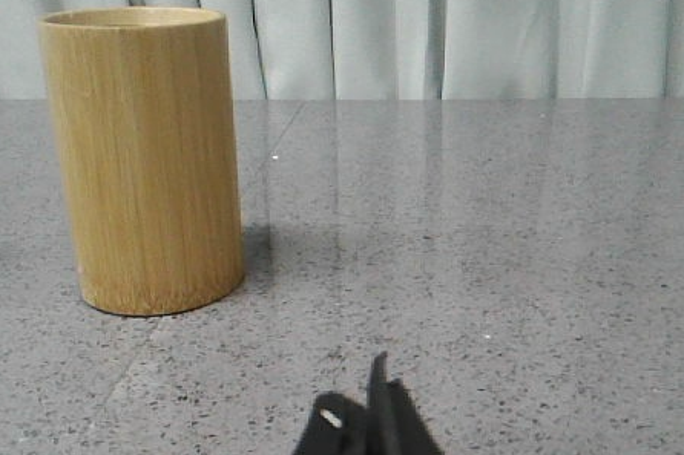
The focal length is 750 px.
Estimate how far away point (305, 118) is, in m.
0.702
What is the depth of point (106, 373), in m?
0.306
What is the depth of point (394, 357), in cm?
31.2
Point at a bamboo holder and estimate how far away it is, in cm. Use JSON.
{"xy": [137, 74], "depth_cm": 30.8}
